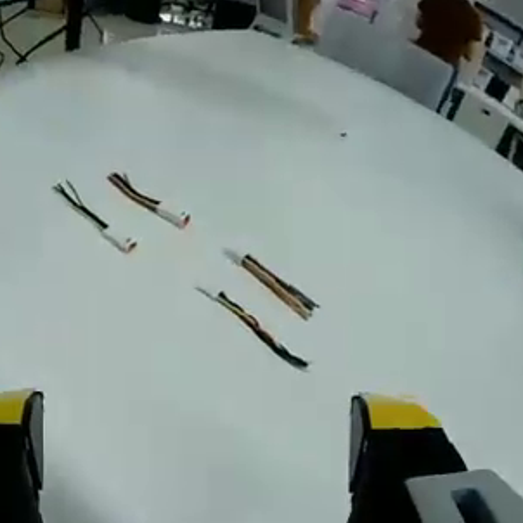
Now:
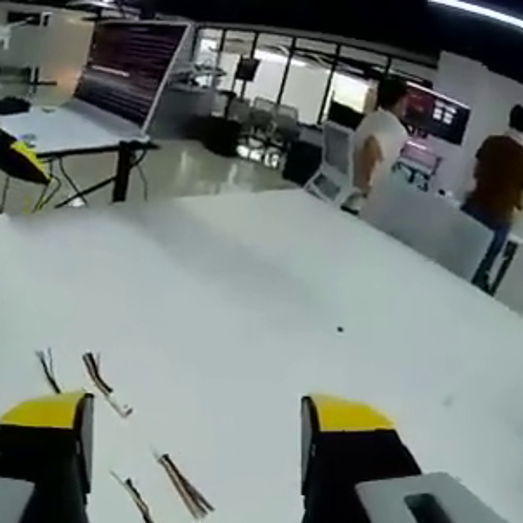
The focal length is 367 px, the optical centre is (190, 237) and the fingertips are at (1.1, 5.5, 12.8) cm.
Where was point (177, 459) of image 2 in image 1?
[258, 258]
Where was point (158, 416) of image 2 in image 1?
[223, 219]
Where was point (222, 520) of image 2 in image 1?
[330, 313]
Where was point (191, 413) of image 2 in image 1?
[249, 211]
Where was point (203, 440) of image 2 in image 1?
[274, 235]
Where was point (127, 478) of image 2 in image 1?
[219, 292]
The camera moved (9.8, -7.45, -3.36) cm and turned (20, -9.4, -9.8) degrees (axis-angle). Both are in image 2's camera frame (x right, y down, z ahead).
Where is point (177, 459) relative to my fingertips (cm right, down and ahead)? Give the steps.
Same point in image 1: (258, 258)
Lens distortion: noticeable, but triangulation still works here
Corrected for the turn = (258, 258) rotated by (-20, 9.4, 9.8) degrees = (316, 418)
Parallax in x = 316 - 177 = 139 px
Pixels from centre = 316 - 190 = 126 px
Depth = (focal length * move right - pixels from centre * move ahead) / parallax = (367 * 9.8 - 126 * (-3.36)) / 139 = (3596.6 - (-423.36)) / 139 = 4019.96 / 139 = 28.9 cm
Right of the camera ~ -1.2 cm
Down from the camera ~ 20.1 cm
From the fingertips = (right, down, depth) - fingertips = (-1.2, 20.1, 28.9) - (1.1, 5.5, 12.8) = (-2.3, 14.6, 16.1) cm
Between the fingers? no
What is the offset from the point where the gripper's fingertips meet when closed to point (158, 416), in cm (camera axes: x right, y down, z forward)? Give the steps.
Same point in image 1: (223, 219)
Lens distortion: noticeable, but triangulation still works here
Corrected for the turn = (223, 219) rotated by (-20, 9.4, 9.8) degrees = (280, 364)
Parallax in x = 280 - 158 = 122 px
Pixels from centre = 280 - 190 = 90 px
Depth = (focal length * move right - pixels from centre * move ahead) / parallax = (367 * 9.8 - 90 * (-3.36)) / 122 = (3596.6 - (-302.4)) / 122 = 3899 / 122 = 32.0 cm
Right of the camera ~ -3.1 cm
Down from the camera ~ 17.1 cm
From the fingertips = (right, down, depth) - fingertips = (-3.1, 17.1, 32.0) - (1.1, 5.5, 12.8) = (-4.2, 11.6, 19.2) cm
Between the fingers? no
